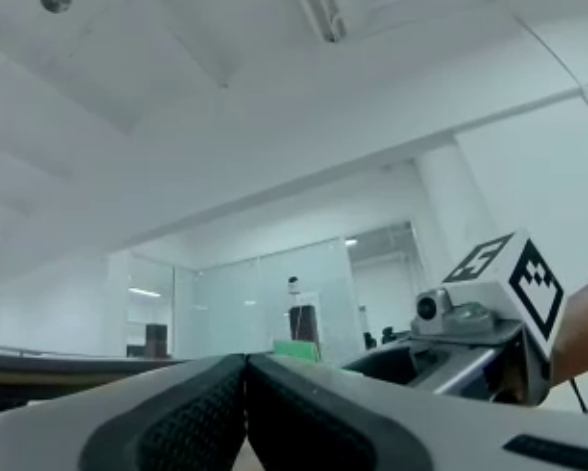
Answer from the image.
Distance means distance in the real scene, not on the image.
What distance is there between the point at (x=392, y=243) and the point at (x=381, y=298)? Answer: 1132 millimeters
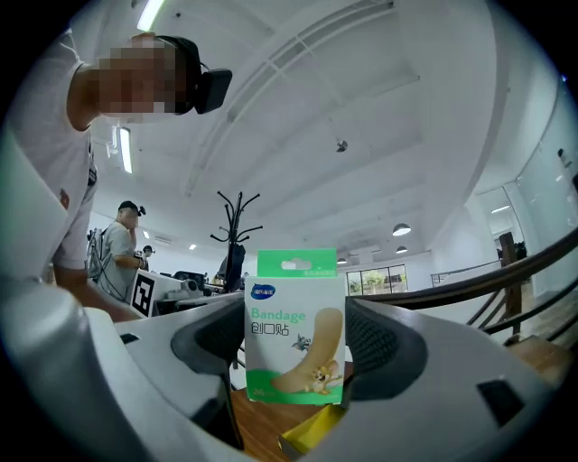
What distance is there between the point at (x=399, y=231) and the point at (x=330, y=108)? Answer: 4058 millimeters
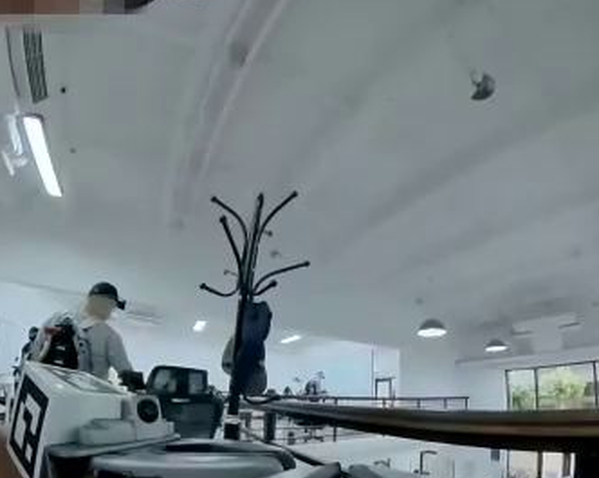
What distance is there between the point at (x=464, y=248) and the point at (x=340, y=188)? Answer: 2955 millimeters
